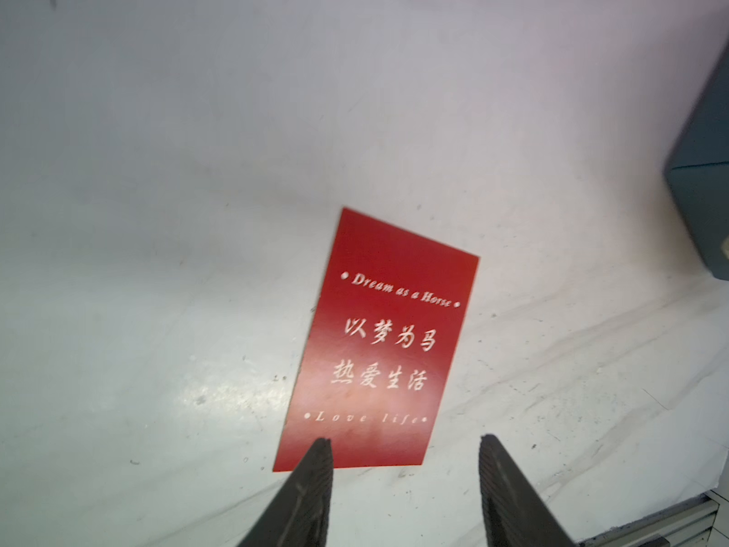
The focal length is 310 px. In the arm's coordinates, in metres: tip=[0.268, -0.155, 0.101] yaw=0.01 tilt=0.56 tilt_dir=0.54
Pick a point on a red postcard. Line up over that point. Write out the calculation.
Red postcard: at (397, 281)
Where the gripper would land: (323, 345)
Gap right in the image ≈ 0.045 m
Gap up in the image ≈ 0.029 m
Image right, in the arm's axes = (cos(yaw), sin(yaw)) = (cos(0.01), sin(0.01)) = (1.000, 0.010)
Image up, in the arm's axes = (-sin(yaw), cos(yaw)) = (-0.010, 1.000)
Move = gap right · image right + gap up · image up = 0.045 · (1.000, 0.010) + 0.029 · (-0.010, 1.000) = (0.045, 0.029) m
Goal = tip + move = (0.268, -0.155) + (0.045, 0.029) = (0.313, -0.126) m
Distance to move = √(0.045² + 0.029²) = 0.054 m
Lined up before moving (within 0.02 m)? 0.054 ≥ 0.02, so no
